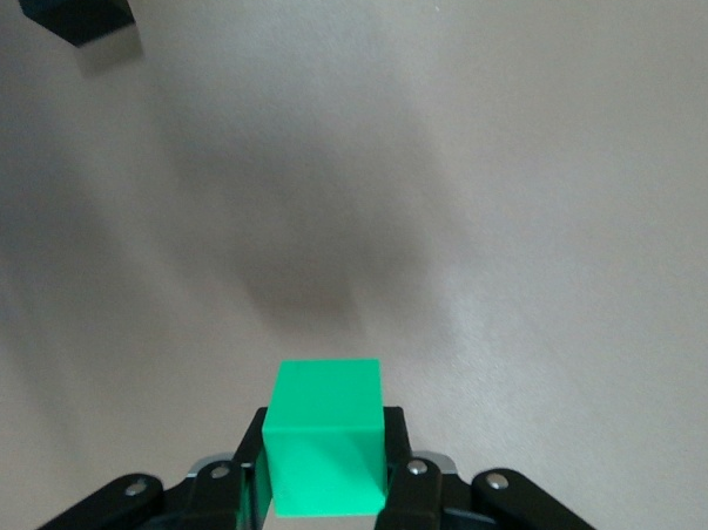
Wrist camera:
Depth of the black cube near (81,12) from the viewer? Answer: ~22.0 centimeters
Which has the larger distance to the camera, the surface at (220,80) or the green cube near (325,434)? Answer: the surface at (220,80)
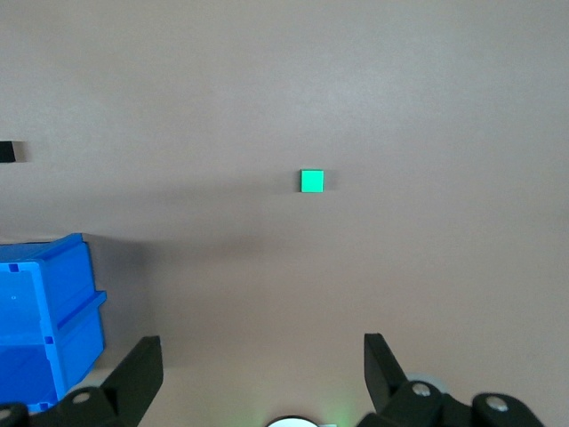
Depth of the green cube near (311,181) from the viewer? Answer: ~56.0 centimeters
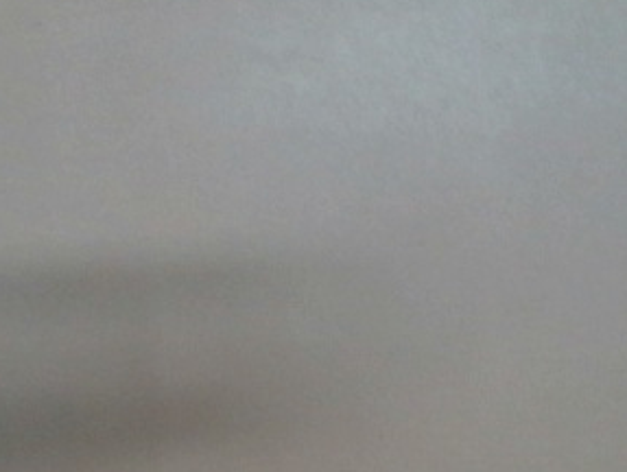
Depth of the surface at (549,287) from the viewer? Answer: ~58.3 centimeters
